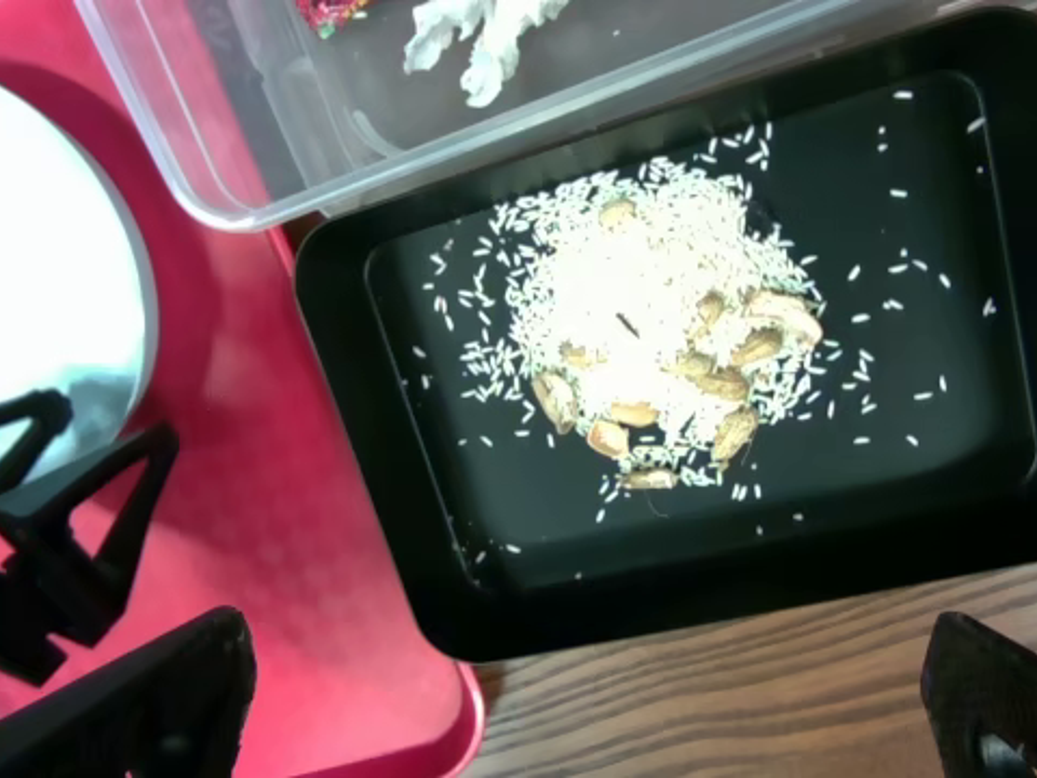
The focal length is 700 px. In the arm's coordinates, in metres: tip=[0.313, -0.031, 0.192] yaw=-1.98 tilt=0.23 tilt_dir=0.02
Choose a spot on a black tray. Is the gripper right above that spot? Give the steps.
Black tray: pixel (884, 515)
Where the gripper would land: (638, 372)
Offset right in the picture ≈ 0.103 m
Offset up in the picture ≈ -0.058 m
Picture right, in the arm's axes = (cos(yaw), sin(yaw)) = (cos(-1.98), sin(-1.98)) = (-0.398, -0.917)
Picture up, in the arm's axes = (-sin(yaw), cos(yaw)) = (0.917, -0.398)
Move = offset right × picture right + offset up × picture up = 0.103 × (-0.398, -0.917) + (-0.058) × (0.917, -0.398) = (-0.094, -0.071) m
Target = tip + move = (0.313, -0.031) + (-0.094, -0.071) = (0.219, -0.102) m
Distance to move = √((-0.094)² + (-0.071)²) = 0.118 m
Lined up (within 0.02 m)? 0.118 ≥ 0.02, so no
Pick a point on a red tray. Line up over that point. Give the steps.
Red tray: pixel (264, 543)
Where the gripper would land: (638, 372)
Offset right in the picture ≈ -0.175 m
Offset up in the picture ≈ -0.089 m
Picture right, in the arm's axes = (cos(yaw), sin(yaw)) = (cos(-1.98), sin(-1.98)) = (-0.398, -0.917)
Picture up, in the arm's axes = (-sin(yaw), cos(yaw)) = (0.917, -0.398)
Move = offset right × picture right + offset up × picture up = -0.175 × (-0.398, -0.917) + (-0.089) × (0.917, -0.398) = (-0.012, 0.196) m
Target = tip + move = (0.313, -0.031) + (-0.012, 0.196) = (0.301, 0.165) m
Distance to move = √((-0.012)² + 0.196²) = 0.196 m
Lined up already (within 0.02 m)? 0.196 ≥ 0.02, so no
